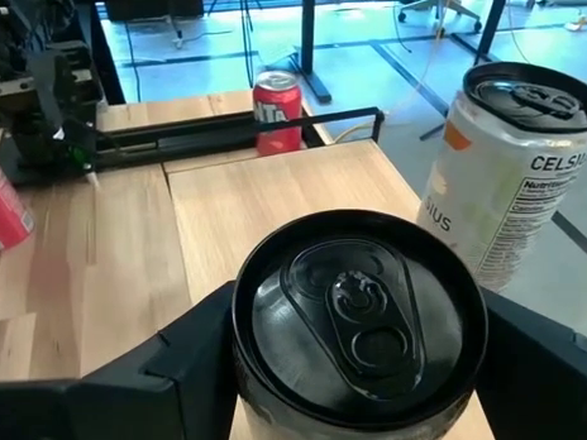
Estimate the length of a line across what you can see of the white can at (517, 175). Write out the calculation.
Physical size ≈ 5.2 cm
Edge pixels: (444, 139), (562, 198)
Size in the image = √((562 - 444)² + (198 - 139)²) = 132 px
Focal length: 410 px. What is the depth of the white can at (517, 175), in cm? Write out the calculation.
Depth = focal length · physical size / size in the image = 410 · 5.2 / 132 = 16.2 cm
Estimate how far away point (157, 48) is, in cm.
284.6
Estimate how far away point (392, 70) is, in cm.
281.7
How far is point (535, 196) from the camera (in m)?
0.158
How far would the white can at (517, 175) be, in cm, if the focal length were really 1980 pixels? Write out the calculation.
Depth = focal length · physical size / size in the image = 1980 · 5.2 / 132 = 78.0 cm
